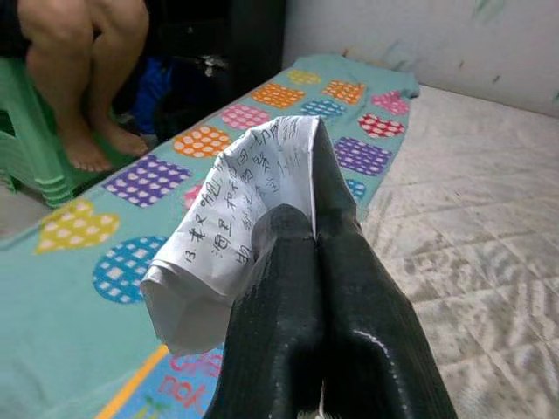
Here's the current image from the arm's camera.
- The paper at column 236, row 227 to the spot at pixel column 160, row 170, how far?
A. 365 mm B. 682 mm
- B
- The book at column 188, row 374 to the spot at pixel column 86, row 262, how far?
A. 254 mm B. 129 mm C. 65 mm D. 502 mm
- A
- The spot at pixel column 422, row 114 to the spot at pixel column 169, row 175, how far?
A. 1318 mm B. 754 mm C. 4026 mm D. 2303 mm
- B
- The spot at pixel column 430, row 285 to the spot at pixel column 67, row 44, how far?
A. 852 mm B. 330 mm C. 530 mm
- A
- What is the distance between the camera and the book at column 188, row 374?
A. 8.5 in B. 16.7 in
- B
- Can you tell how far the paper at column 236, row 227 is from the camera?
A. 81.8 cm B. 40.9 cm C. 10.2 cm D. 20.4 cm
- C
